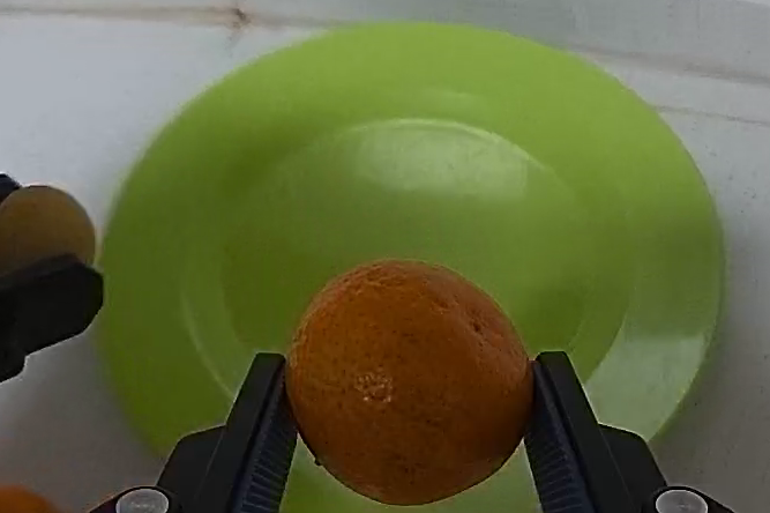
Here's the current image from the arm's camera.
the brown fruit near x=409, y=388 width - 3.7 cm
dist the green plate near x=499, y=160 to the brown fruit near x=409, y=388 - 18.0 cm
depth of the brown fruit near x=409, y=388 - 9.9 cm
